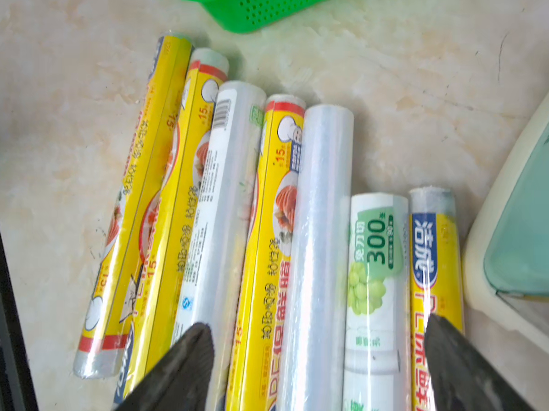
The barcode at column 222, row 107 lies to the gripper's left.
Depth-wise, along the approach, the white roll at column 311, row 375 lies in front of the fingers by 7.1 cm.
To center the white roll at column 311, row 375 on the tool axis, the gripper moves 0.5 cm left and 13.9 cm down.
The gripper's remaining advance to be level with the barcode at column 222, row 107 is 21.7 cm.
